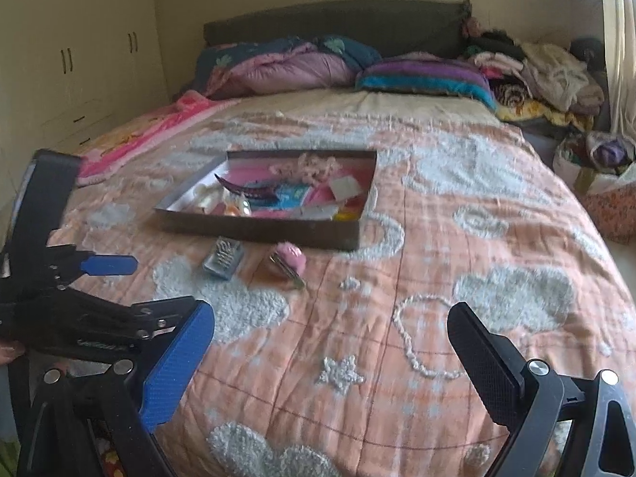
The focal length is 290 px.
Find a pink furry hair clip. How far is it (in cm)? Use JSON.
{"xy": [313, 170], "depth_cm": 44.0}
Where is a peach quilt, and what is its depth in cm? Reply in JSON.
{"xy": [331, 405], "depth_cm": 18.9}
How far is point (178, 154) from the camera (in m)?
0.687
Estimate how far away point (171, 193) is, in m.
0.415
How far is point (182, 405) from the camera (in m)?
0.192
